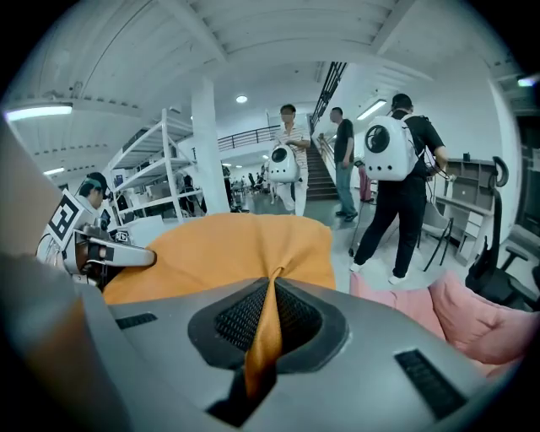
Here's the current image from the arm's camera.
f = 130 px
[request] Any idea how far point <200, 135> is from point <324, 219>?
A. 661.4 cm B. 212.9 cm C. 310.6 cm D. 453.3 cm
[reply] B.
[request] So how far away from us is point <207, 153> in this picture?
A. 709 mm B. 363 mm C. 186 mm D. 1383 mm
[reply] D.
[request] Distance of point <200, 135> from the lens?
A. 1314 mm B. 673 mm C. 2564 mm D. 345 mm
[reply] A.
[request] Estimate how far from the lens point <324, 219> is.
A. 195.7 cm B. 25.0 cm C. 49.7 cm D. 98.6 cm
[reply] A.
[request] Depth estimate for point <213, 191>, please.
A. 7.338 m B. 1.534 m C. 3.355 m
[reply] B.
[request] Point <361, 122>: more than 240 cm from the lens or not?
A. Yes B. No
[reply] A.
